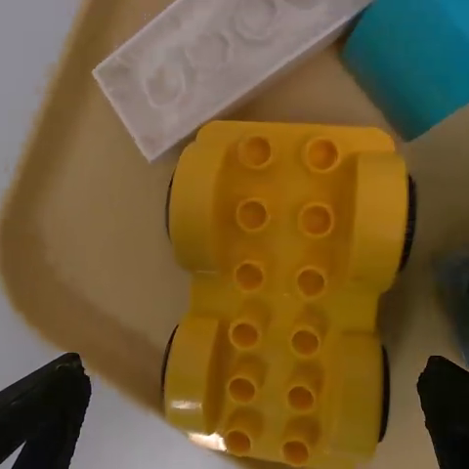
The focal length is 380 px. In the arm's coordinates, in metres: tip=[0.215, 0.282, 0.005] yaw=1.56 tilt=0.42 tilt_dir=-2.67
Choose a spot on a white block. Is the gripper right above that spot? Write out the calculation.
White block: pixel (199, 59)
Where the gripper would land: (260, 360)
Error right in the image ~ -0.019 m
Error up in the image ~ 0.085 m
Image right, in the arm's axes = (cos(yaw), sin(yaw)) = (cos(1.56), sin(1.56)) = (0.011, 1.000)
Image up, in the arm's axes = (-sin(yaw), cos(yaw)) = (-1.000, 0.011)
Move = error right * image right + error up * image up = -0.019 * (0.011, 1.000) + 0.085 * (-1.000, 0.011) = (-0.085, -0.018) m
New position = tip + move = (0.215, 0.282) + (-0.085, -0.018) = (0.130, 0.264) m
Length of the move = sqrt((-0.085)**2 + (-0.018)**2) = 0.087 m
Lined up (within 0.02 m)? 0.087 >= 0.02, so no
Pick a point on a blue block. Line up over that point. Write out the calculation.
Blue block: pixel (423, 58)
Where the gripper would land: (260, 360)
Error right in the image ~ 0.039 m
Error up in the image ~ 0.077 m
Image right, in the arm's axes = (cos(yaw), sin(yaw)) = (cos(1.56), sin(1.56)) = (0.011, 1.000)
Image up, in the arm's axes = (-sin(yaw), cos(yaw)) = (-1.000, 0.011)
Move = error right * image right + error up * image up = 0.039 * (0.011, 1.000) + 0.077 * (-1.000, 0.011) = (-0.077, 0.040) m
New position = tip + move = (0.215, 0.282) + (-0.077, 0.040) = (0.138, 0.322) m
Length of the move = sqrt((-0.077)**2 + 0.040**2) = 0.087 m
Already lined up (within 0.02 m)? 0.087 >= 0.02, so no
